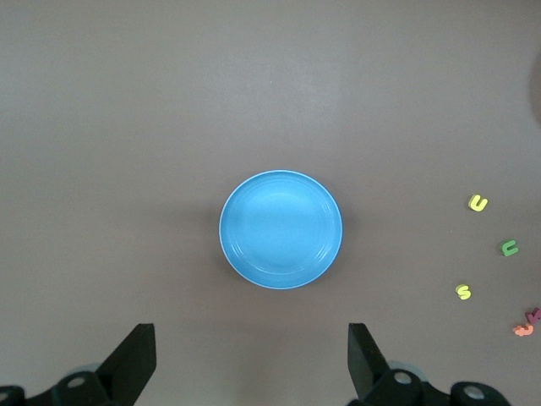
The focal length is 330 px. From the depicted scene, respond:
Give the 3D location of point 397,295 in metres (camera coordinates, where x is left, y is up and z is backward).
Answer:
(-0.217, -0.155, -0.569)

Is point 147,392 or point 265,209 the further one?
point 147,392

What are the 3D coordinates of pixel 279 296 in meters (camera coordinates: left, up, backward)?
(-0.011, -0.156, -0.572)

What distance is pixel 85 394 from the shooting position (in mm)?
97

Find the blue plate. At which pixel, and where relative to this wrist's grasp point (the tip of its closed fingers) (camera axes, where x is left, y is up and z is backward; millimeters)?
(281, 229), offset (-25, 24, -380)

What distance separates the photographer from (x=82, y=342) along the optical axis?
1.945 feet

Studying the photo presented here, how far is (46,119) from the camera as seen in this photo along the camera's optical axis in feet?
1.703

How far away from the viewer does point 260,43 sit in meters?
0.494

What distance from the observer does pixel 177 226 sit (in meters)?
0.550

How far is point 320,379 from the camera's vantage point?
602 millimetres

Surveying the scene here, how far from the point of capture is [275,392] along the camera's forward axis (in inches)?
23.96

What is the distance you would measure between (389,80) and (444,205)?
0.222 meters

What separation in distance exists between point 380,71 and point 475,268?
1.207 feet

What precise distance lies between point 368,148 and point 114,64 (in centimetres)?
41.8

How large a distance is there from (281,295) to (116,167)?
1.150ft

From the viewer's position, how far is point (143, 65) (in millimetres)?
502

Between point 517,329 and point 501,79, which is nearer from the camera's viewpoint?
point 501,79
